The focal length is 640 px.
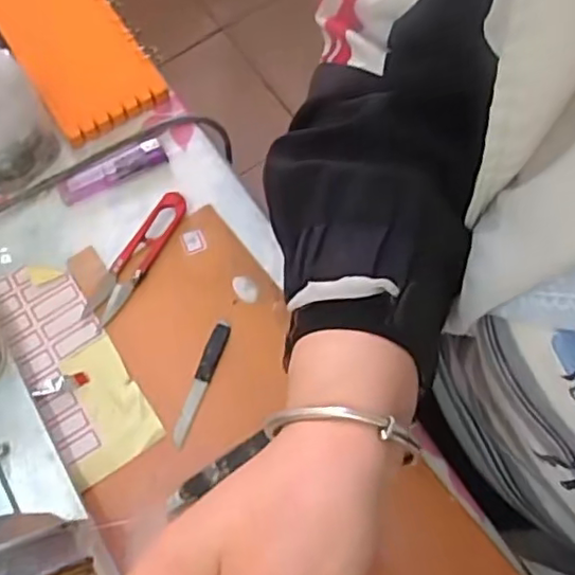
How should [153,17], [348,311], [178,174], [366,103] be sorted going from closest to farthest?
[348,311], [366,103], [178,174], [153,17]

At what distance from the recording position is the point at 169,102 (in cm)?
46.1

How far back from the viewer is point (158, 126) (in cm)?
45.0

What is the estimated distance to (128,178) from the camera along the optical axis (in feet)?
1.44

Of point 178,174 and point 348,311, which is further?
point 178,174

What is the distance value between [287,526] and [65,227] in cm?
29.3

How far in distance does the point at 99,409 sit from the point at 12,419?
4.9cm

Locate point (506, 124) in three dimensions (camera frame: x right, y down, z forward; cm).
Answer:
(7.0, -5.3, 20.9)

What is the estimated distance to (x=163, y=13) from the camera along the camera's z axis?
1262 mm

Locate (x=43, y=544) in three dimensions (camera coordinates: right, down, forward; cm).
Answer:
(-8.2, 8.6, 21.6)

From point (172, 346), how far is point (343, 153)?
0.18 m

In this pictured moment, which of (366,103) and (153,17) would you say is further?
(153,17)

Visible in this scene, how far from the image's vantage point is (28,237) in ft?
1.39

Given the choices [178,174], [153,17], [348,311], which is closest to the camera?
[348,311]

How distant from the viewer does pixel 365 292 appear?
0.836ft

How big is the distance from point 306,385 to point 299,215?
82 mm

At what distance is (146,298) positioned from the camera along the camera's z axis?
0.41 metres

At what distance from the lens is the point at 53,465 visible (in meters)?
0.36

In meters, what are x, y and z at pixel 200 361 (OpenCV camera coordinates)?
(-0.055, 0.045, 0.398)

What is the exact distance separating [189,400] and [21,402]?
9.8 centimetres

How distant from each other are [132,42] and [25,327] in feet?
0.73

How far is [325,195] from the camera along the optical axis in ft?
0.91
